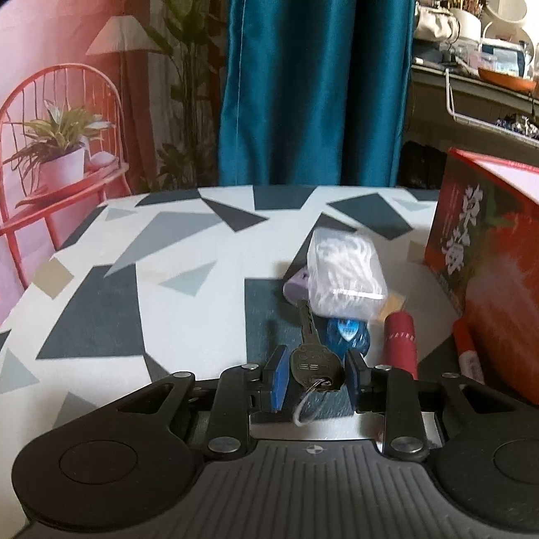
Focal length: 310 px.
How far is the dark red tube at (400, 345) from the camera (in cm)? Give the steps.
Real span ≈ 2.2 cm
Opposite edges: (383, 345), (416, 345)
Span in the image = 416 − 383 = 33 px
Depth = focal length × real span / span in the image = 310 × 2.2 / 33 = 20.7 cm
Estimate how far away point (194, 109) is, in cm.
90.5
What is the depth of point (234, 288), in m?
0.268
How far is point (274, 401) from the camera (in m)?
0.097
